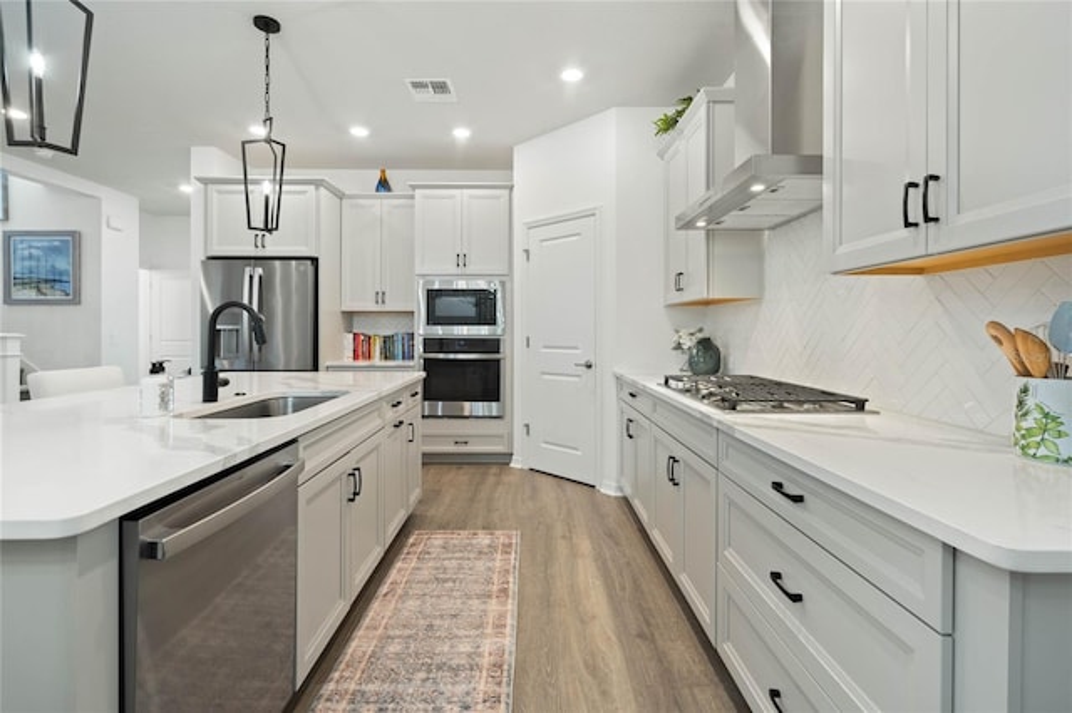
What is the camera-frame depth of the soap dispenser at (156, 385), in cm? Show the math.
Opposite edges: (156, 361), (156, 415)
True size parallel to the image plane: about 16.1 cm
Apparent size = 415 - 361 = 54 px
Focal length: about 550 px
Distance from the camera = focal length * true size / apparent size = 550 * 16.1 / 54 = 164.0 cm
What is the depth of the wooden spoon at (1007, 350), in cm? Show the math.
Opposite edges: (990, 320), (1029, 376)
True size parallel to the image plane: about 14.0 cm
Apparent size = sqrt((1029 - 990)^2 + (376 - 320)^2) = 68 px
Distance from the camera = focal length * true size / apparent size = 550 * 14.0 / 68 = 113.2 cm
